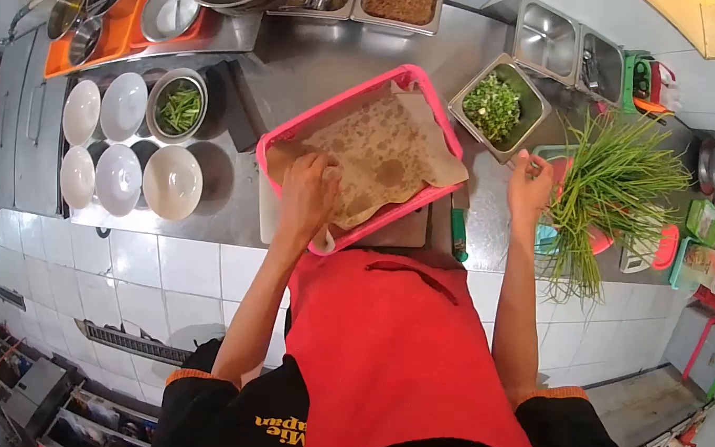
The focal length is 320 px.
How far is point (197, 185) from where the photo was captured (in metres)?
0.609

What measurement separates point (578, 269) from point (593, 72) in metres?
0.490

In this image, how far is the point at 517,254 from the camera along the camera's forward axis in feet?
1.464

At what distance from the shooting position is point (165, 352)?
68.91 inches

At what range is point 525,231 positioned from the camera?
446mm

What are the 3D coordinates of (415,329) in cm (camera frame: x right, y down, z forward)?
(6.4, 12.1, 35.2)

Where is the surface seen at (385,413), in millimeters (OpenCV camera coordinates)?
(18, 149, 222)

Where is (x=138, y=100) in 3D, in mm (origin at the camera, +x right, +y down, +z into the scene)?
(-488, -271, 550)

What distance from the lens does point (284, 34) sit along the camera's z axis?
62.3 centimetres

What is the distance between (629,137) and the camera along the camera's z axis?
466 millimetres

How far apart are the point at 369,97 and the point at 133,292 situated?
6.261 feet

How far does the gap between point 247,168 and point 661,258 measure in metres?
1.259

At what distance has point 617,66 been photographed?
59.6 centimetres

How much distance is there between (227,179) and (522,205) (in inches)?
22.40

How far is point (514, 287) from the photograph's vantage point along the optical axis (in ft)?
1.460

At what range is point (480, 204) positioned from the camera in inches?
27.28

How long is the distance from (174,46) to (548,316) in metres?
2.218
